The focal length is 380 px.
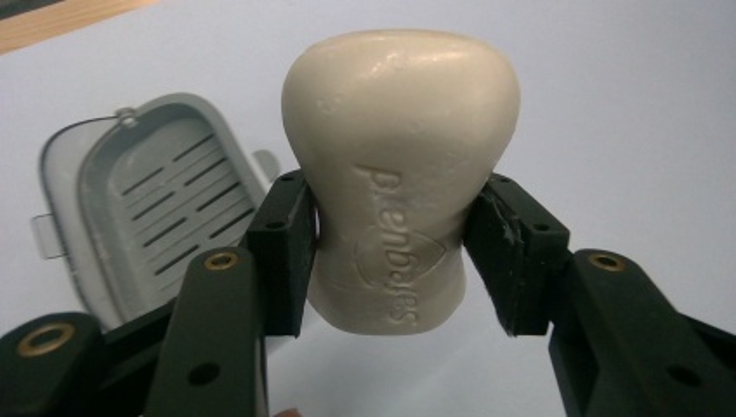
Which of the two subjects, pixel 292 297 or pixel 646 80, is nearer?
pixel 292 297

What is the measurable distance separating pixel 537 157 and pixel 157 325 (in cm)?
25.0

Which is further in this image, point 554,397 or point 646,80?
point 646,80

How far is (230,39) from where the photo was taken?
27.5cm

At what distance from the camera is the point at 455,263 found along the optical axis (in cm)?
10.6

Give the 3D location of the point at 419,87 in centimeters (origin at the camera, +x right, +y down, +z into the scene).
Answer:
(1.0, -2.4, 7.5)

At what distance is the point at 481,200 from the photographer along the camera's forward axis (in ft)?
0.316

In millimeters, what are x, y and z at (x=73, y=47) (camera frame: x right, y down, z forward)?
(-203, -111, 258)

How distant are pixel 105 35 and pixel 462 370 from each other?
32.2 centimetres

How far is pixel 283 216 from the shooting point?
81mm

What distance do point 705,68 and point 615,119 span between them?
0.108 meters

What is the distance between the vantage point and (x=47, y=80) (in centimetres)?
24.5

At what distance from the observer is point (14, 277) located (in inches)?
7.67

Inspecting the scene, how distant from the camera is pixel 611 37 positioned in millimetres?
310

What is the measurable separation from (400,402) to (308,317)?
0.064 meters

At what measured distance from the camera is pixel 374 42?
0.251 ft

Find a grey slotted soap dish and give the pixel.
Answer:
(151, 200)

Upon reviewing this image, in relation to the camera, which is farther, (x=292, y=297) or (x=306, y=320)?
(x=306, y=320)
